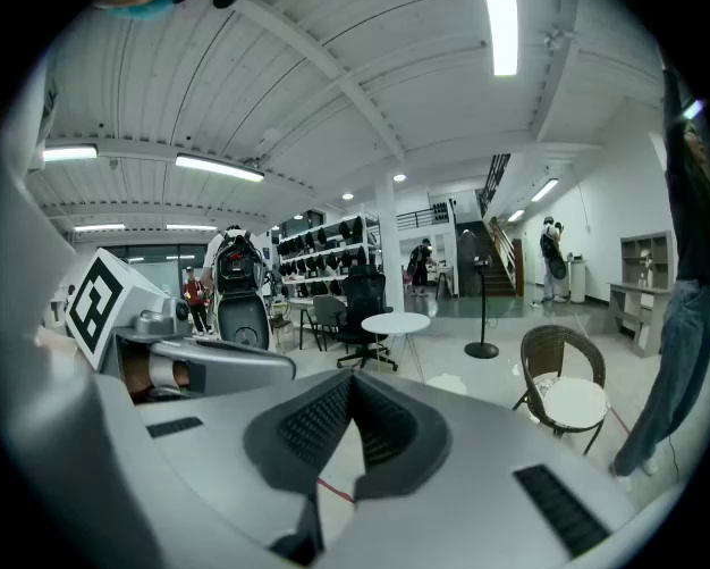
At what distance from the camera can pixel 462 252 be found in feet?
5.651

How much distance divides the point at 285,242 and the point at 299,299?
3.650ft

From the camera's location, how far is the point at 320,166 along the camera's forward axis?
8.148 ft

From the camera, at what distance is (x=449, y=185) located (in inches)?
272.70

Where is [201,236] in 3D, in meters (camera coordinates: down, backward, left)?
(-1.405, -3.968, 4.529)

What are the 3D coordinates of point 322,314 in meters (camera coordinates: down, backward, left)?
(0.365, -2.074, 0.399)

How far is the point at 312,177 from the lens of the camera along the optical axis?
279.5 cm

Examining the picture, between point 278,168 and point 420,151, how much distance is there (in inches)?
88.91

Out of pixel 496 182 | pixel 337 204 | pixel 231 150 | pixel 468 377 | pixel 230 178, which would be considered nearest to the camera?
pixel 468 377

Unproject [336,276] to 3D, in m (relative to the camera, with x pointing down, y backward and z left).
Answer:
(-0.118, -2.532, 0.278)

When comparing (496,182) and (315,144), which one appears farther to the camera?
(496,182)

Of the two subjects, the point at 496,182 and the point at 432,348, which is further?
the point at 496,182

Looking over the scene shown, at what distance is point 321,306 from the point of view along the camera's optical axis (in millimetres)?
2062

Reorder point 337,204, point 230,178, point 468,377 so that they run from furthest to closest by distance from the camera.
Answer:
point 337,204, point 230,178, point 468,377

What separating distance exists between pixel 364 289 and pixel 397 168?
6.528ft

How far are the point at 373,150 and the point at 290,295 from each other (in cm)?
293.7

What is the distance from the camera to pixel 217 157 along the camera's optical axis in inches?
63.16

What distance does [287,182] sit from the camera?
2.711 metres

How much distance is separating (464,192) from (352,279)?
8233mm

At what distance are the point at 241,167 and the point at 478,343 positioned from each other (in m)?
3.762

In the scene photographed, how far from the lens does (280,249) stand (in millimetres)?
3131

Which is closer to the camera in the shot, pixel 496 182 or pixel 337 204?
pixel 496 182

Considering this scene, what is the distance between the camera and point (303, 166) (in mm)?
2421
